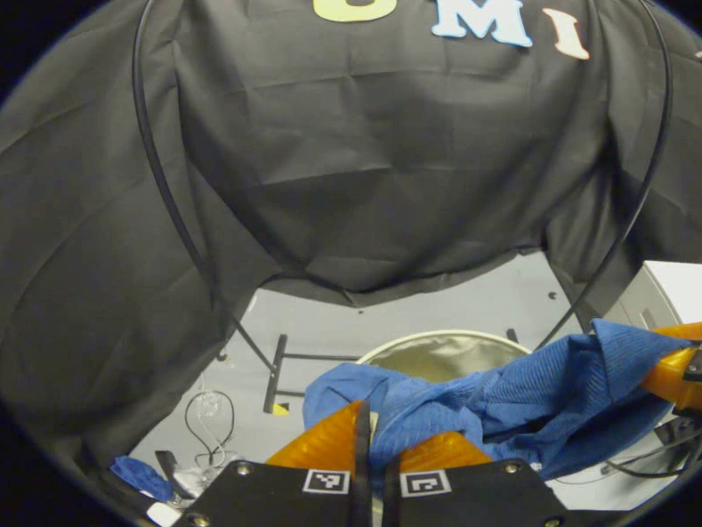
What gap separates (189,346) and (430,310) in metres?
1.16

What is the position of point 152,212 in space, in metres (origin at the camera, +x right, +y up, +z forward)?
(-0.767, 0.210, 0.880)

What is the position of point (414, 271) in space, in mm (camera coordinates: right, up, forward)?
(297, -47, 1317)

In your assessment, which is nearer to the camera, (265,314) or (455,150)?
(455,150)

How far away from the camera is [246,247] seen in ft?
4.08

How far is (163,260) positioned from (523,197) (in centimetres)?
157.8

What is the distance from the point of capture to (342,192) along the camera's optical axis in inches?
41.20

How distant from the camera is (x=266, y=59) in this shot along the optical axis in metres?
0.72

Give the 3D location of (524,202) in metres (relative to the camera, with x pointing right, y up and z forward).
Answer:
(0.794, 0.318, 1.106)

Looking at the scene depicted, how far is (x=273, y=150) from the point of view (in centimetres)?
95.2

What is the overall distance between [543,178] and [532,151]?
0.18m

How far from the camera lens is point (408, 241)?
1193mm

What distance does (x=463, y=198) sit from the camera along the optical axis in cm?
105.5

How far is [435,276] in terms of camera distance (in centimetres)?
132.6

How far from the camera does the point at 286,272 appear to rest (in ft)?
4.42

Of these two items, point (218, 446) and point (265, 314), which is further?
point (265, 314)

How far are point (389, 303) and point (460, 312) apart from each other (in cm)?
33.7

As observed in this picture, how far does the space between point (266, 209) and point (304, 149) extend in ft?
1.05

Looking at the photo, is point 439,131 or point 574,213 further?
point 574,213

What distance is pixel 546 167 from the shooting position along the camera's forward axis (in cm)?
97.5

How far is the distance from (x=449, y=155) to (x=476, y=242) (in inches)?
20.22
